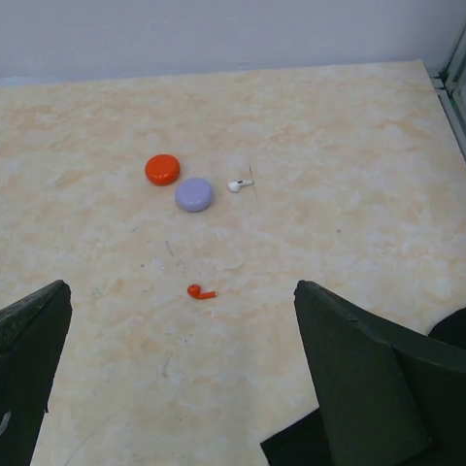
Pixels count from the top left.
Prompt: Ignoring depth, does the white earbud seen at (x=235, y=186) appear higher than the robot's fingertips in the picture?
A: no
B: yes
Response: B: yes

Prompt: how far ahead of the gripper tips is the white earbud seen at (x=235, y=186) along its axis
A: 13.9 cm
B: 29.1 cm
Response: B: 29.1 cm

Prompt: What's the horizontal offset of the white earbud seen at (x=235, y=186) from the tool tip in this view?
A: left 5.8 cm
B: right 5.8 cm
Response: B: right 5.8 cm

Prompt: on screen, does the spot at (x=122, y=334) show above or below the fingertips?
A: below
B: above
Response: A: below

